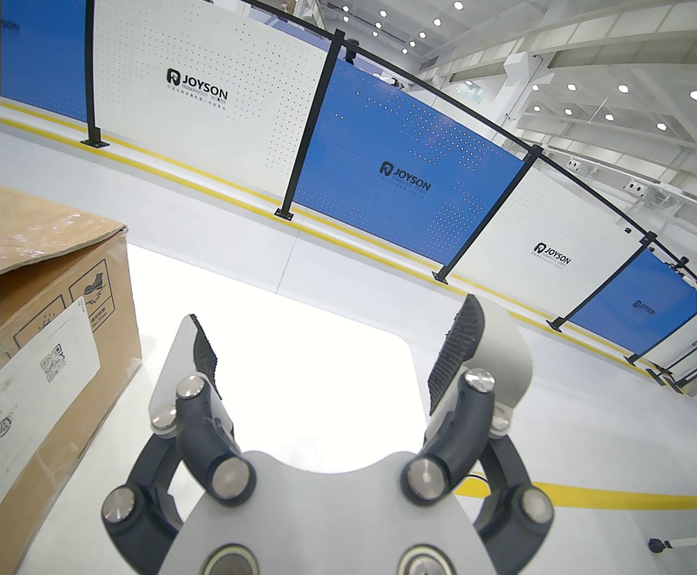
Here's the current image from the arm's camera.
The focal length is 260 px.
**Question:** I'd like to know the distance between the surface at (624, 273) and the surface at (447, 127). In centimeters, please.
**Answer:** My estimate is 207.9 cm.

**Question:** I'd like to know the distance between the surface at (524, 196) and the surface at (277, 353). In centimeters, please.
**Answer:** My estimate is 227.2 cm.

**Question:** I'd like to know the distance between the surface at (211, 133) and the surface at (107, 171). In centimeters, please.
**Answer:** My estimate is 67.9 cm.

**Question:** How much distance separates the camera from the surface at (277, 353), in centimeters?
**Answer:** 35.4 cm from the camera.

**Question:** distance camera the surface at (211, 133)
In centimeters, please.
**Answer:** About 175.7 cm.

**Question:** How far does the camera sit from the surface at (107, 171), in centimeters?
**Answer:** The depth is 155.2 cm.

